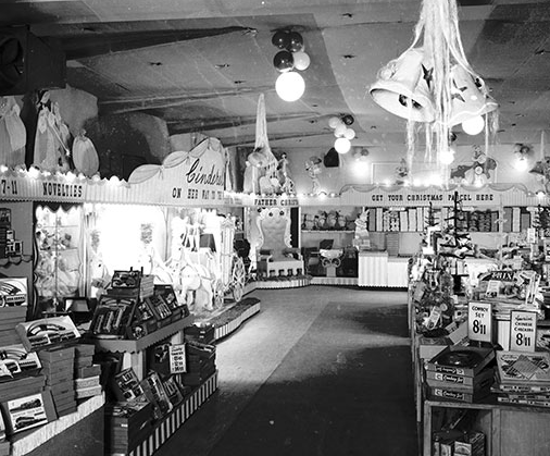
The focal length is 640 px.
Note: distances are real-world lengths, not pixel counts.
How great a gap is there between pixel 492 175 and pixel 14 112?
12094 millimetres

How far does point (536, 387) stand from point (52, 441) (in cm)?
270

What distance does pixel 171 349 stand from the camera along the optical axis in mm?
5655

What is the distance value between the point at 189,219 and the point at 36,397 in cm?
721

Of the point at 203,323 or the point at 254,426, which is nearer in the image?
the point at 254,426

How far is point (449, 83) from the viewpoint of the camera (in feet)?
9.37

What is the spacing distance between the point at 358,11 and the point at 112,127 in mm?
5639

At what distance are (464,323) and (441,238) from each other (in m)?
3.94

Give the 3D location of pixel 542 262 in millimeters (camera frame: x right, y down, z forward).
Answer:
(4266, 553, 9989)

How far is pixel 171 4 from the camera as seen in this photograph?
13.2 ft

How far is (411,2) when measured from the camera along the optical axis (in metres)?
3.85

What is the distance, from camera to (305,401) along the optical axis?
6192 mm

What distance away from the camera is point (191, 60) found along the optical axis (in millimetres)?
6904

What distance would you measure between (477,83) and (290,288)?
518 inches

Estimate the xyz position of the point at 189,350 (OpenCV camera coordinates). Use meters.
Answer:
(-0.81, 1.16, 6.07)

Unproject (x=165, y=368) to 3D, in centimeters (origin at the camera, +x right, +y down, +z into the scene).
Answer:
(-96, 123, 563)

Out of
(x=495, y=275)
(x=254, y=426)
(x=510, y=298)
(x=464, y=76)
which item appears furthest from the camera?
(x=495, y=275)

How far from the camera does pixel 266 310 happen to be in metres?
12.2

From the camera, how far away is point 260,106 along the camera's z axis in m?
8.05

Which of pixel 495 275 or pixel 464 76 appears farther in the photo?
pixel 495 275

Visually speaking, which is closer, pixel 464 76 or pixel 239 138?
pixel 464 76

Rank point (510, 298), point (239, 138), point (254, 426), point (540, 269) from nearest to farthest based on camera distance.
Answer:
point (254, 426) → point (510, 298) → point (540, 269) → point (239, 138)

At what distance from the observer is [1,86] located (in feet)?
14.2
